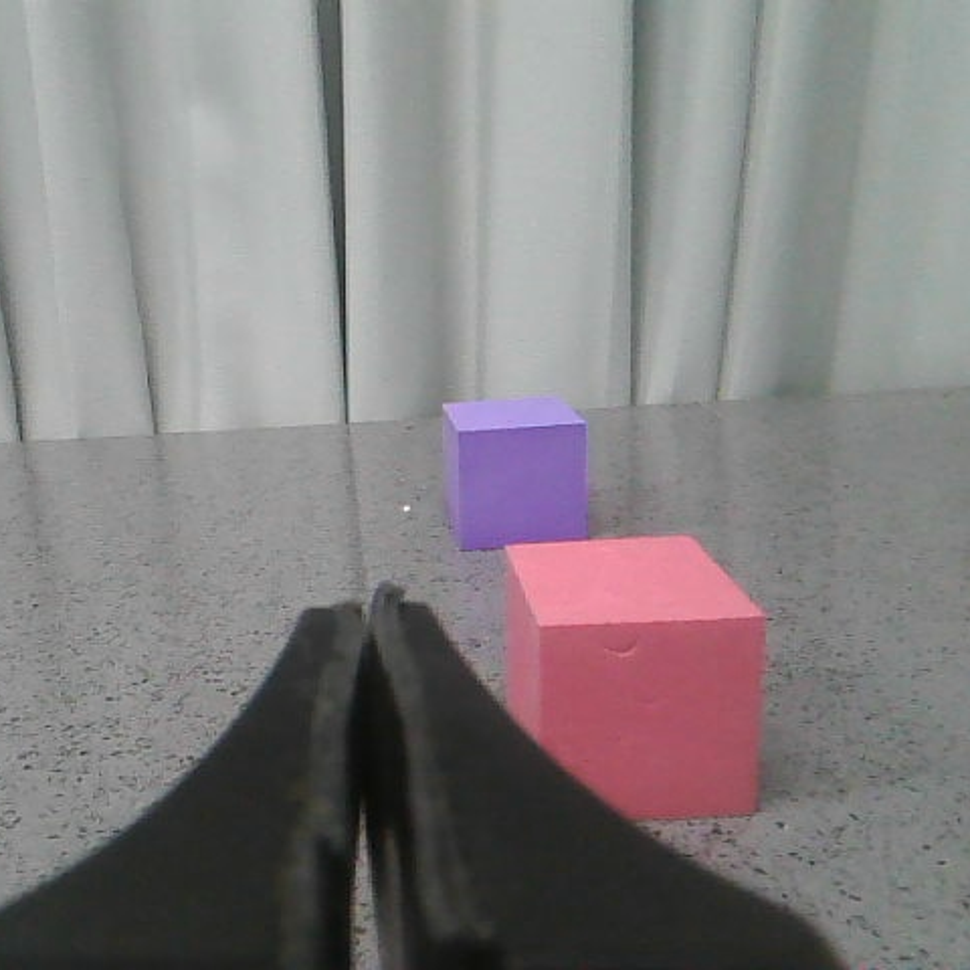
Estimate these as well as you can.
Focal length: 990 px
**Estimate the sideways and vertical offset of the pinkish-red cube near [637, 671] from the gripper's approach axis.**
It's 3.0 inches right and 3.1 inches down.

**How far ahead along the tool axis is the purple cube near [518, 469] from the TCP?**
13.2 inches along the approach axis.

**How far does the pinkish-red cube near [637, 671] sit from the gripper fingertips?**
It measures 6.7 inches.

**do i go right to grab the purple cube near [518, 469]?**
yes

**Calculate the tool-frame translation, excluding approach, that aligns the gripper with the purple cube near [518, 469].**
Go 3.1 inches right and 4.0 inches down.

